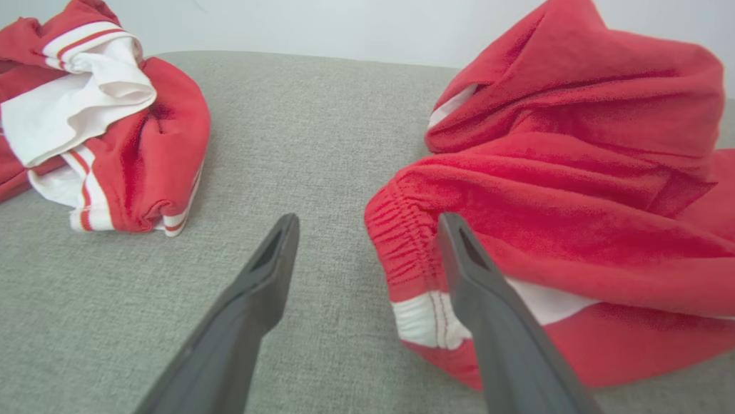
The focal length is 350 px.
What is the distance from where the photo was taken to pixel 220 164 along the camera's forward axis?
22.8cm

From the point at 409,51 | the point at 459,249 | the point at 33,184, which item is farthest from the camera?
the point at 409,51

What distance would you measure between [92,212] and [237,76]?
21.3 centimetres

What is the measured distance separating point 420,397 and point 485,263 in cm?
8.0

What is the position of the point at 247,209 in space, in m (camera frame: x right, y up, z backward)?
(-0.068, -0.002, -0.199)

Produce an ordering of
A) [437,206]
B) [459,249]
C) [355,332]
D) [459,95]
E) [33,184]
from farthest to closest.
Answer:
[33,184], [459,95], [355,332], [437,206], [459,249]

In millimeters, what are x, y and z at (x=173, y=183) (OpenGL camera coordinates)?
(-98, 12, -173)

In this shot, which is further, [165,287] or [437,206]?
[165,287]

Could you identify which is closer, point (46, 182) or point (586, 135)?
point (586, 135)

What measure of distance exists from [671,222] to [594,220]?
1.49 inches

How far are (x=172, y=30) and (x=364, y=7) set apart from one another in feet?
1.10

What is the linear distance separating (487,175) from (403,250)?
0.05 metres

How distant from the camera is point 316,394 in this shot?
0.444 feet

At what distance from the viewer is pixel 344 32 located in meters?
0.57

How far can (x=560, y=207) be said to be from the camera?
0.14 metres

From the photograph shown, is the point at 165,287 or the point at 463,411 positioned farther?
the point at 165,287

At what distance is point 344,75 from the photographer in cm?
34.6

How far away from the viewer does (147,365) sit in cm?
14.0

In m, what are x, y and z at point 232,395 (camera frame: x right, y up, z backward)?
(-0.027, -0.037, -0.067)

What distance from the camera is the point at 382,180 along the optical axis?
21.8cm

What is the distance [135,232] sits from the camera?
185 millimetres

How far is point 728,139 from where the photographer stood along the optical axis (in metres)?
0.28

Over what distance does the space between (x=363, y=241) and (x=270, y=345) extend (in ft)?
0.23
